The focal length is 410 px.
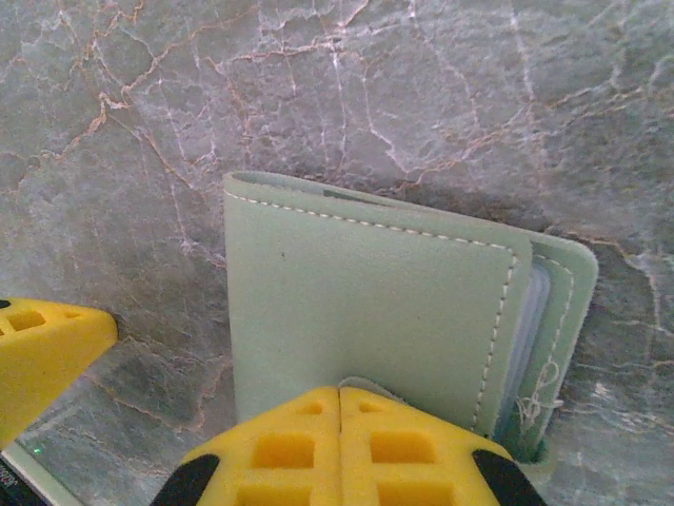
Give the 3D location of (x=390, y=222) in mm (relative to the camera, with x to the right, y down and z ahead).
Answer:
(10, -5, 82)

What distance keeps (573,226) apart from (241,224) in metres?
0.07

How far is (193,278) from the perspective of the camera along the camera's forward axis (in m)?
0.14

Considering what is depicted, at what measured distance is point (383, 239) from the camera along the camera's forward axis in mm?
84

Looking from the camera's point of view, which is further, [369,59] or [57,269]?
[57,269]

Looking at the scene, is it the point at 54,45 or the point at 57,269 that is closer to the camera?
the point at 54,45

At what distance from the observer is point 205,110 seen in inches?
4.39

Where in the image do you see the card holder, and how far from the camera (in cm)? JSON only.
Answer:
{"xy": [358, 306], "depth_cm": 9.0}

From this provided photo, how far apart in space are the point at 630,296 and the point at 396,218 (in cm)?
4.5

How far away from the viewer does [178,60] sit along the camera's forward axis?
11.1 cm

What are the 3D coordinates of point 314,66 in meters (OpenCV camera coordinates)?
(-0.006, -0.041, 0.092)

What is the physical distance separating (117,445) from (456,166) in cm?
21.3

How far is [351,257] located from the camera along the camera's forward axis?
8.8 cm

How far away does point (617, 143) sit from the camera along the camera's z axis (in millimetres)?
68

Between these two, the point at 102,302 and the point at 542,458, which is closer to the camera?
the point at 542,458

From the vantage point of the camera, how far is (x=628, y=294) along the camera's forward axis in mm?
74

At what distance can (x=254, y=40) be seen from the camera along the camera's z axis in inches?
3.85

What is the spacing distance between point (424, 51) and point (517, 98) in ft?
0.07
